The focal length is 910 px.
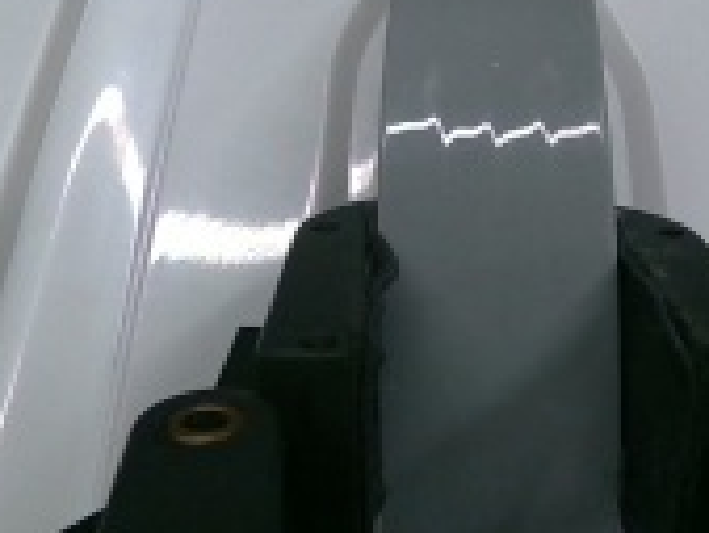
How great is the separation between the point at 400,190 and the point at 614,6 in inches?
4.66

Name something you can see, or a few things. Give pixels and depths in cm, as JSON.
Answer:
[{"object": "white lid", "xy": [136, 157], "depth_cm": 17.8}, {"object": "grey handle", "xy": [492, 287], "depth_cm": 9.6}]

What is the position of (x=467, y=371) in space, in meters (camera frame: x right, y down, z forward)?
(0.012, 0.011, 0.095)

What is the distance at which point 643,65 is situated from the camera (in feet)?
0.62

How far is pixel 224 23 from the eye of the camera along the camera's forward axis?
191mm

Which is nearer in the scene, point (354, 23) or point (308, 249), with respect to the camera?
point (308, 249)

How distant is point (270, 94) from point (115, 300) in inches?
2.03

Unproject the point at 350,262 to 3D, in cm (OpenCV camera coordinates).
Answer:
(0.0, 0.0, 9.1)

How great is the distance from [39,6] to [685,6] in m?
0.14

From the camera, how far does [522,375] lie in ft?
0.31

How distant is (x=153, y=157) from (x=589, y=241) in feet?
0.35

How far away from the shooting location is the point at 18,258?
16.7 cm

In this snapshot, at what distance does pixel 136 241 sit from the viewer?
0.17 m

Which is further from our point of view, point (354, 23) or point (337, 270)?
point (354, 23)

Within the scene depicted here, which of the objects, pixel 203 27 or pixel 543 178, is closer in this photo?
pixel 543 178

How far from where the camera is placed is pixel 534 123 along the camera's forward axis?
0.10 meters

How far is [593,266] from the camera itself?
9.5 centimetres

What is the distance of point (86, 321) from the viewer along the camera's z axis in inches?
6.49
